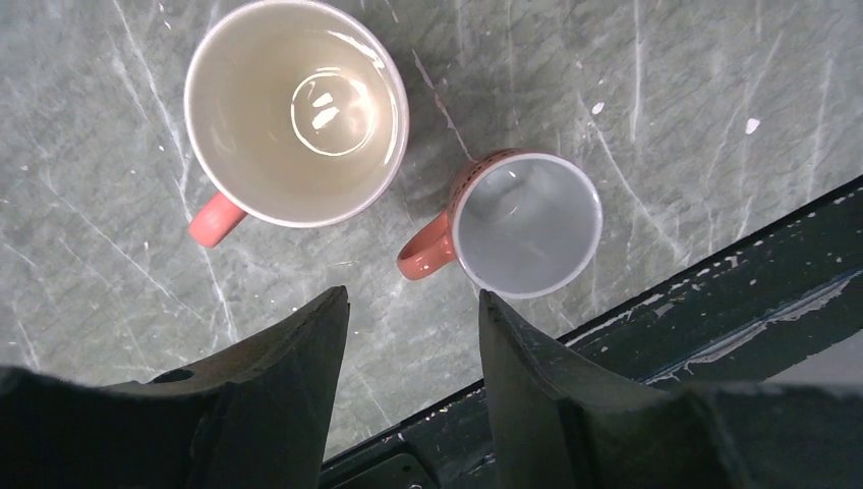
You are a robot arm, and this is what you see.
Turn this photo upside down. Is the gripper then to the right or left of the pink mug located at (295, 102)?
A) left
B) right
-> A
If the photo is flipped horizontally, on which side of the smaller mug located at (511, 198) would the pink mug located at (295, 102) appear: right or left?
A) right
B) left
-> A
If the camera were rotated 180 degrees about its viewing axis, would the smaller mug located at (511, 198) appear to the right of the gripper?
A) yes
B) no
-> B
